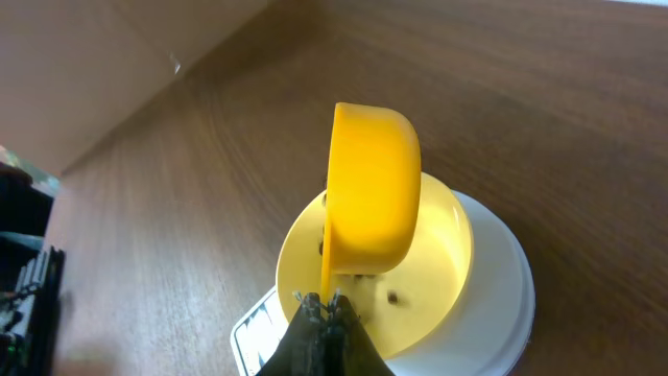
Q: How far does the spot at <588, 108> lie from the point of view of this shot in inches?
A: 10.9
Q: If I'm looking through this camera, how far away is the spot at <460, 208> in inches?
A: 7.1
Q: depth of the spot at <159, 316>
Measure in inches.
A: 14.4
Q: Seen from the camera, which is farther off, the spot at <339, 268> or the spot at <601, 243>?
A: spot at <601, 243>
Q: How far is the spot at <312, 108> away from the spot at <339, 268> in inches?
A: 15.2
Q: Between the spot at <364, 299> and the spot at <460, 208>, how far is it in inches?
A: 3.5
